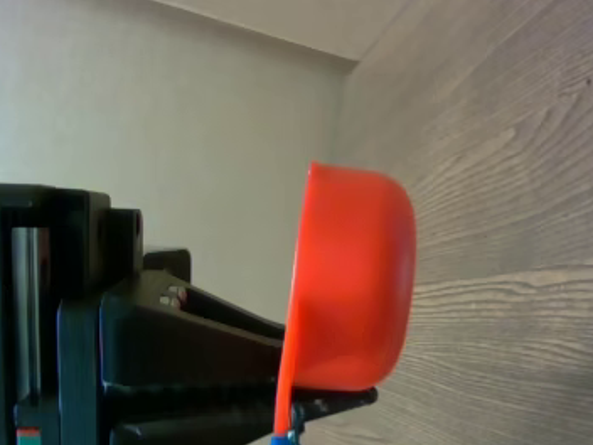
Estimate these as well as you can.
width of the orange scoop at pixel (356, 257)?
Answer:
2.7 cm.
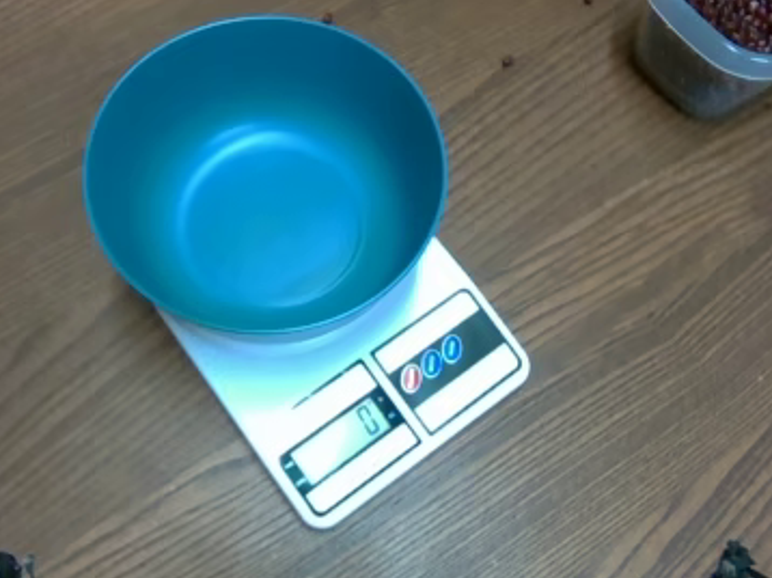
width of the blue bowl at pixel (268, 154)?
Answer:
16.6 cm.
